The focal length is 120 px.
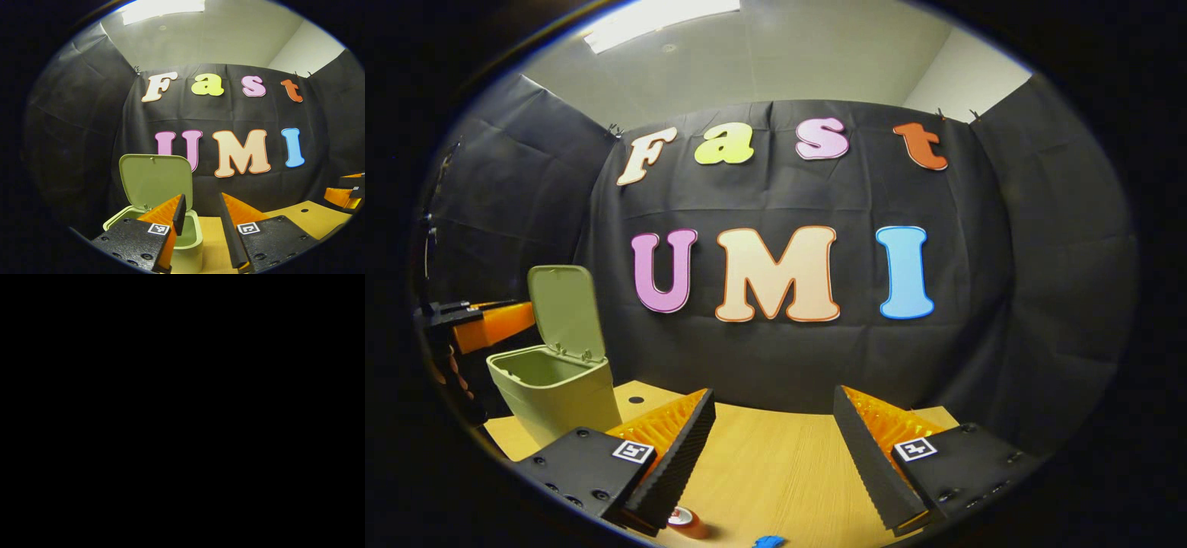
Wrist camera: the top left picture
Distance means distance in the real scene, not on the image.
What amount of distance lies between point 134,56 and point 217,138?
2321 mm

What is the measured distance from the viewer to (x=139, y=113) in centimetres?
84.7

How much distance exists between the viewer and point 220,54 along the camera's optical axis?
154.0cm

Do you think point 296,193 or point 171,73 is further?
point 171,73

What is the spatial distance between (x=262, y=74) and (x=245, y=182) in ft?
3.081

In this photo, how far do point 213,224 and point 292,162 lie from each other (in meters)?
0.631

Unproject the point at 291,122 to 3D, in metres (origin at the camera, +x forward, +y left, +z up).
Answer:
(0.557, -0.708, 0.118)

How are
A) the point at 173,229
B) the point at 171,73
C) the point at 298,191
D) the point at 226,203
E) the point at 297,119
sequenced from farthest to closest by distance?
the point at 171,73 > the point at 297,119 > the point at 298,191 > the point at 226,203 > the point at 173,229

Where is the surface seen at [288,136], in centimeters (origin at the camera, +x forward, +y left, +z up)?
(54.5, -64.8, 0.5)

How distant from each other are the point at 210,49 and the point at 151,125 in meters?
1.797

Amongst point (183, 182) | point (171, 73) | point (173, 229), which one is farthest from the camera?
point (171, 73)

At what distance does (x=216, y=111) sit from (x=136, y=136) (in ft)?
1.882

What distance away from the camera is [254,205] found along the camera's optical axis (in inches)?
20.48

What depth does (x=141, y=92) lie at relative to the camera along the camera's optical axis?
0.891 m

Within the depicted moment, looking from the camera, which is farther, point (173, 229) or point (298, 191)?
point (298, 191)

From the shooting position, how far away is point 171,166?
0.289 meters

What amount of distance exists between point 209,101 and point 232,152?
15.57 inches

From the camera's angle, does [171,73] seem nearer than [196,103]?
No

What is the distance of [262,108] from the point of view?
64.7cm

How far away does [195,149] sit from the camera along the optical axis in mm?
688

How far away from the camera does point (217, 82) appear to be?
2.535 feet

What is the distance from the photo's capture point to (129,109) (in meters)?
0.871

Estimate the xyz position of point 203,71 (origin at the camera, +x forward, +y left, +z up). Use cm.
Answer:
(83.3, -14.5, 60.2)
